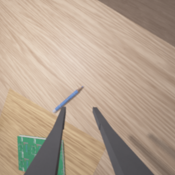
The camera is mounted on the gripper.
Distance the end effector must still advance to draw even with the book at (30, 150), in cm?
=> 17.3cm.
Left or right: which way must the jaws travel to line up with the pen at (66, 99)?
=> Left.
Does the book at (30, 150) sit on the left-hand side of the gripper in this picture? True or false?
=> True.
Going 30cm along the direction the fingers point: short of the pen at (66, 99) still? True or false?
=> False.
